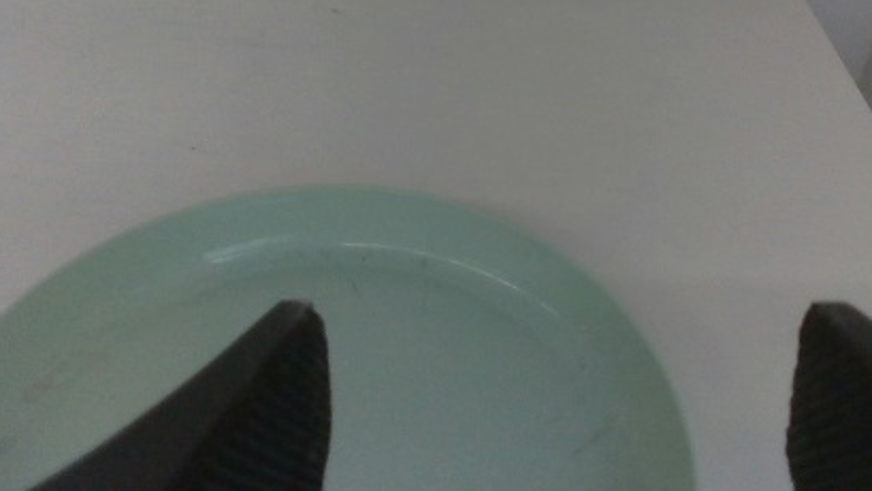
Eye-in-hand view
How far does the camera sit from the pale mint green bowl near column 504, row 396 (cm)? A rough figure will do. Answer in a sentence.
Its depth is about 26 cm.
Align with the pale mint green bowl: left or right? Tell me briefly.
Easy: left.
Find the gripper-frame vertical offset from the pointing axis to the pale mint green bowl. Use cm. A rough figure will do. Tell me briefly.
About 9 cm down.
